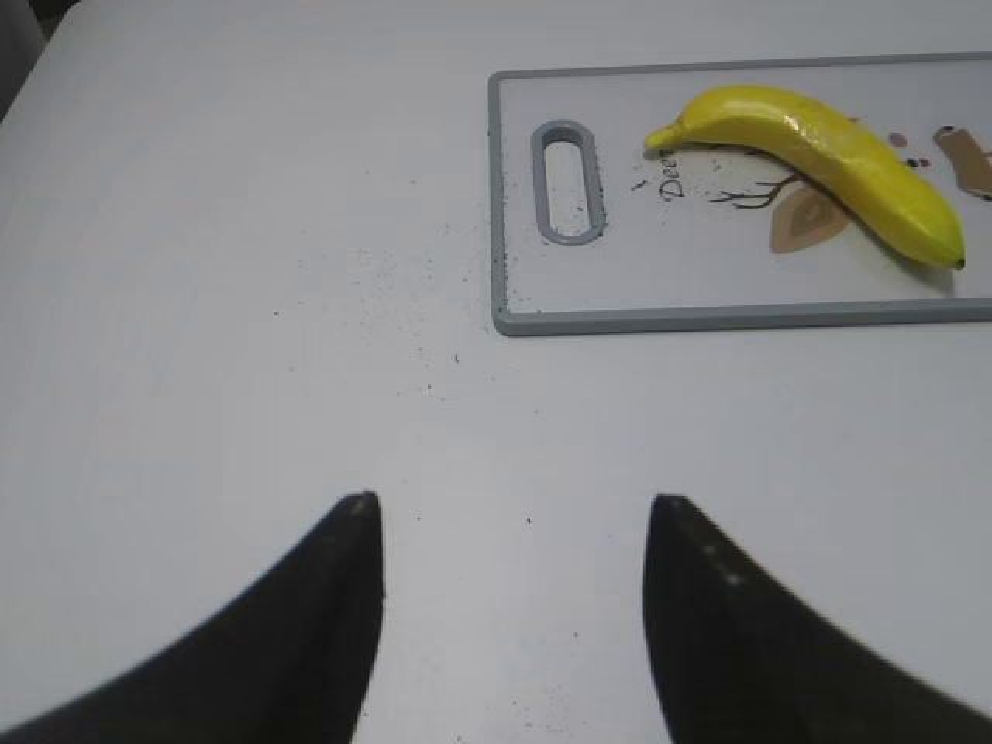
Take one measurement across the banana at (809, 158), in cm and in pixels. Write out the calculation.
Physical span ≈ 16.3 cm
Endpoints: (686, 109), (956, 217)
Span in pixels = √((956 − 686)² + (217 − 109)²) = 291 px
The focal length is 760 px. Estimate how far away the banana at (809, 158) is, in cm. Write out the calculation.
Depth = focal length × physical span ÷ span in pixels = 760 × 16.3 ÷ 291 = 42.6 cm
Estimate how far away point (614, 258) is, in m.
0.436
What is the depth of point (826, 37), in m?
0.548
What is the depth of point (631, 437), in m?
0.371
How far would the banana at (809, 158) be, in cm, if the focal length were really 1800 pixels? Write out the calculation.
Depth = focal length × physical span ÷ span in pixels = 1800 × 16.3 ÷ 291 = 100.8 cm
